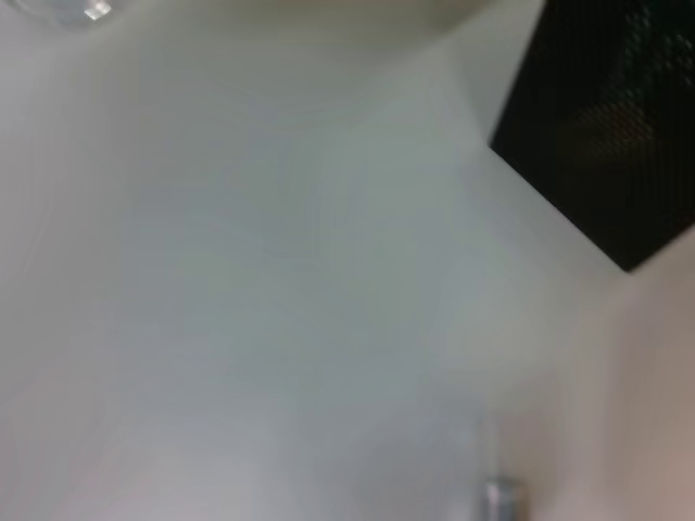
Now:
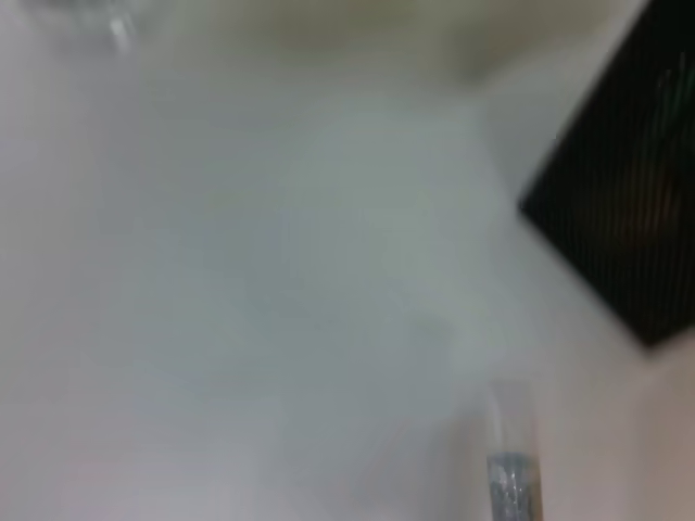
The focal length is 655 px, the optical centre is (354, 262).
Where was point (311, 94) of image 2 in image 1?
[270, 22]
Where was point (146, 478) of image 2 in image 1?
[122, 416]
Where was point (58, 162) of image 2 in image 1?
[18, 110]
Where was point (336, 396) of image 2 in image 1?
[307, 328]
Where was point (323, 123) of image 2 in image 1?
[284, 51]
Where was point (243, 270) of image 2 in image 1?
[209, 208]
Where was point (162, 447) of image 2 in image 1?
[136, 386]
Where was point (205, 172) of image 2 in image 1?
[165, 110]
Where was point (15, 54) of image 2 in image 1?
out of view
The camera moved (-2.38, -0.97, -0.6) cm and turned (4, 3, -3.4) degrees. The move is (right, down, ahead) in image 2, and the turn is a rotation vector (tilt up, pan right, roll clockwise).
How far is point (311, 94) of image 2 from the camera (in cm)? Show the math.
In image 1: (270, 22)
Lens distortion: small
Without the rotation = (270, 22) rotated by (-4, -3, 3.4) degrees = (250, 66)
Parallax in x = 250 - 311 = -61 px
Pixels from centre = 250 - 354 = -104 px
Depth = (focal length × move right - pixels from centre × move ahead) / parallax = (655 × (-2.38) - (-104) × (-0.6)) / (-61) = (-1558.9 - 62.4) / (-61) = -1621.3 / (-61) = 26.6 cm
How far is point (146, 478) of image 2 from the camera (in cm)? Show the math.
In image 1: (122, 416)
Lens distortion: small
Without the rotation = (122, 416) rotated by (-4, -3, 3.4) degrees = (67, 453)
Parallax in x = 67 - 146 = -79 px
Pixels from centre = 67 - 354 = -287 px
Depth = (focal length × move right - pixels from centre × move ahead) / parallax = (655 × (-2.38) - (-287) × (-0.6)) / (-79) = (-1558.9 - 172.2) / (-79) = -1731.1 / (-79) = 21.9 cm
